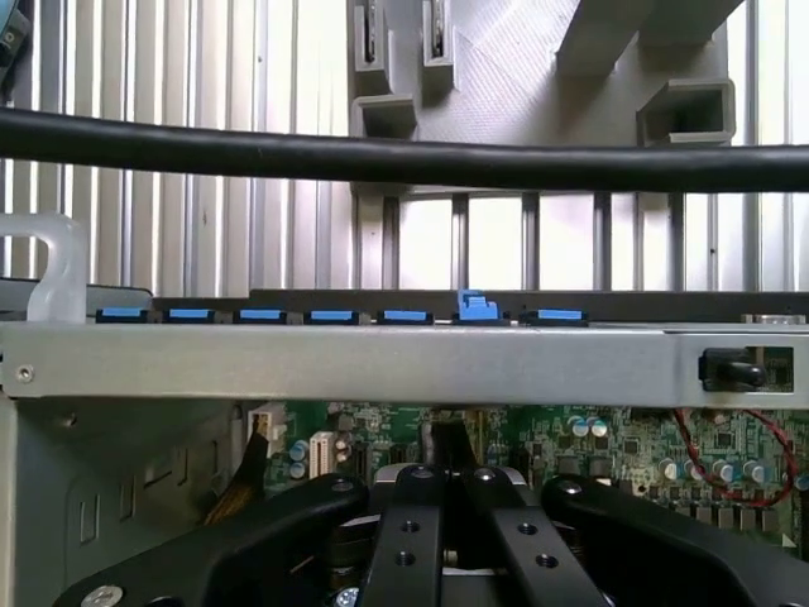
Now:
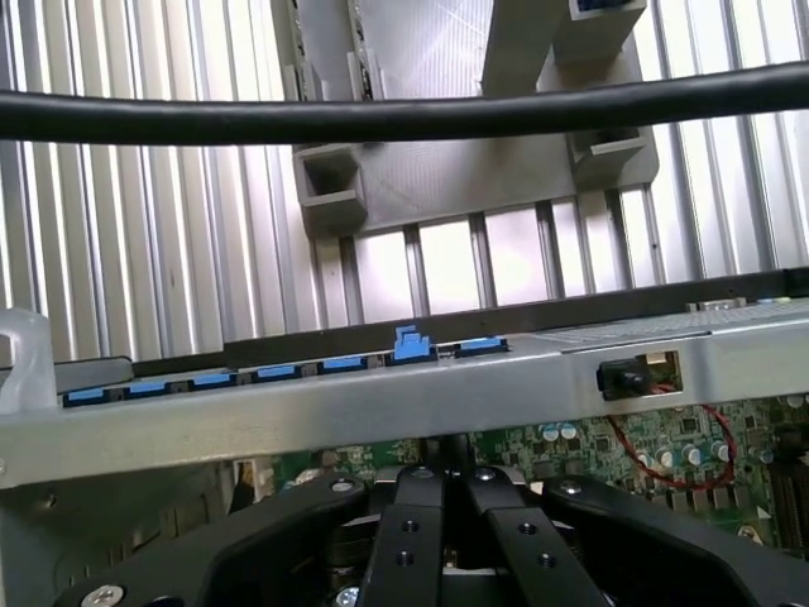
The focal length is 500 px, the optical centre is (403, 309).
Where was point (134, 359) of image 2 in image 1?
[155, 294]
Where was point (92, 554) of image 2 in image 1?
[104, 484]
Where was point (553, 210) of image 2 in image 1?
[611, 199]
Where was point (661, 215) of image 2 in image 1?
[724, 221]
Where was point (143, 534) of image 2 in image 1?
[155, 471]
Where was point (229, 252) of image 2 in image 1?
[267, 197]
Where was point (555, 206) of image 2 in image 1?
[614, 196]
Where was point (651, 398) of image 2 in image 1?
[756, 396]
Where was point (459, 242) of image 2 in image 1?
[509, 218]
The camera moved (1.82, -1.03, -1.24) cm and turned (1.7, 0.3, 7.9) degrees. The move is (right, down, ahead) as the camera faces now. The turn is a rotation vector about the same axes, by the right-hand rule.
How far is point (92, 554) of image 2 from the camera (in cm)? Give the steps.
In image 1: (104, 484)
Lens distortion: small
With the camera's turn undone = (104, 484) rotated by (-1.7, -0.3, -7.9) degrees = (125, 542)
Disparity in x = 125 - 92 = 33 px
Pixels from centre = 125 - 403 = -278 px
Depth = (focal length * move right - pixels from centre * move ahead) / disparity = (500 * 1.82 - (-278) * (-1.24)) / 33 = (910 - 344.72) / 33 = 565.28 / 33 = 17.1 cm
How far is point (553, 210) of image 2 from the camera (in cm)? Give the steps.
In image 1: (611, 199)
Lens distortion: small
With the camera's turn undone = (611, 199) rotated by (-1.7, -0.3, -7.9) degrees = (591, 188)
Disparity in x = 591 - 553 = 38 px
Pixels from centre = 591 - 403 = 188 px
Depth = (focal length * move right - pixels from centre * move ahead) / disparity = (500 * 1.82 - 188 * (-1.24)) / 38 = (910 - (-233.12)) / 38 = 1143.12 / 38 = 30.1 cm
